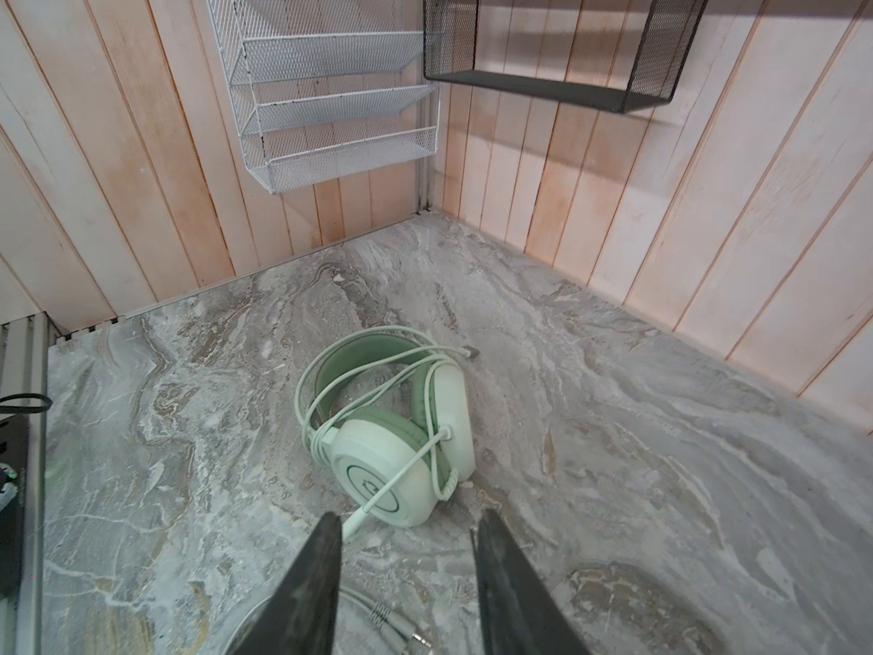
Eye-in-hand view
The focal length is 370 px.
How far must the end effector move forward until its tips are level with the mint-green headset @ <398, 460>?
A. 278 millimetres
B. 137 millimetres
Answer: B
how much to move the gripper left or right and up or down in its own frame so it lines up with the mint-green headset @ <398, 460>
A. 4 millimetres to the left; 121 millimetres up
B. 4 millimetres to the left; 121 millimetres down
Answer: B
